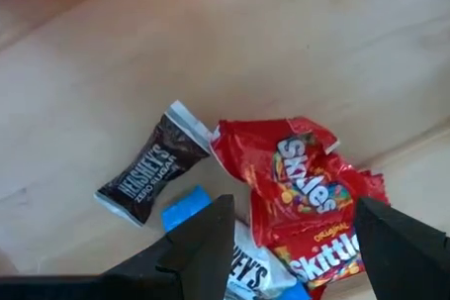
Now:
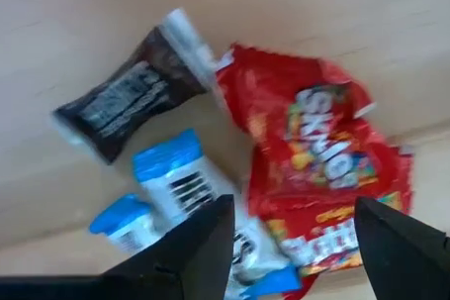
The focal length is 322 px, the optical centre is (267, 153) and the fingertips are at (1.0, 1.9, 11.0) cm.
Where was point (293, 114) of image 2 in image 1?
[277, 161]
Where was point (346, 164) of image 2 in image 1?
[324, 193]
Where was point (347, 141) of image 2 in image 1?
[321, 175]
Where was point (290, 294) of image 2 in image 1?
out of view
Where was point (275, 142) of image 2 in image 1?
[266, 185]
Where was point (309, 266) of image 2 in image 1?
[315, 280]
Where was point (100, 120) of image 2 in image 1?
[133, 191]
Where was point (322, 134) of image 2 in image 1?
[303, 172]
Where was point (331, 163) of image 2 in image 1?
[313, 194]
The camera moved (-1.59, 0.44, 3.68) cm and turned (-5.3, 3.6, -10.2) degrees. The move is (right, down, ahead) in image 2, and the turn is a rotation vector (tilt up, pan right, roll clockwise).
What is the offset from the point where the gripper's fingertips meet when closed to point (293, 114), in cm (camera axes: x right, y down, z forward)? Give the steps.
In image 1: (277, 161)
Lens distortion: small
Corrected for the turn = (277, 161) rotated by (5.3, -3.6, 10.2) degrees = (258, 131)
Disparity in x = 258 - 293 = -35 px
Pixels from centre = 258 - 267 = -9 px
Depth = (focal length * move right - pixels from centre * move ahead) / disparity = (322 * (-1.59) - (-9) * 3.68) / (-35) = (-511.98 - (-33.12)) / (-35) = -478.86 / (-35) = 13.7 cm
Right of the camera = (x - centre x) * depth / focal length = (293 - 267) * 13.7 / 322 = 1.1 cm
Down from the camera = (y - centre y) * depth / focal length = (114 - 153) * 13.7 / 322 = -1.7 cm
From the fingertips = (right, down, depth) - fingertips = (1.1, -1.7, 13.7) - (1.0, 1.9, 11.0) = (0.1, -3.6, 2.7) cm
Between the fingers? no
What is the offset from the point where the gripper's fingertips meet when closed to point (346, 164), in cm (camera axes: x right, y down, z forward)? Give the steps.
In image 1: (324, 193)
Lens distortion: small
Corrected for the turn = (324, 193) rotated by (5.3, -3.6, 10.2) degrees = (298, 170)
Disparity in x = 298 - 346 = -48 px
Pixels from centre = 298 - 267 = 31 px
Depth = (focal length * move right - pixels from centre * move ahead) / disparity = (322 * (-1.59) - 31 * 3.68) / (-48) = (-511.98 - 114.08) / (-48) = -626.06 / (-48) = 13.0 cm
Right of the camera = (x - centre x) * depth / focal length = (346 - 267) * 13.0 / 322 = 3.2 cm
Down from the camera = (y - centre y) * depth / focal length = (164 - 153) * 13.0 / 322 = 0.4 cm
From the fingertips = (right, down, depth) - fingertips = (3.2, 0.4, 13.0) - (1.0, 1.9, 11.0) = (2.2, -1.5, 2.0) cm
Between the fingers? no
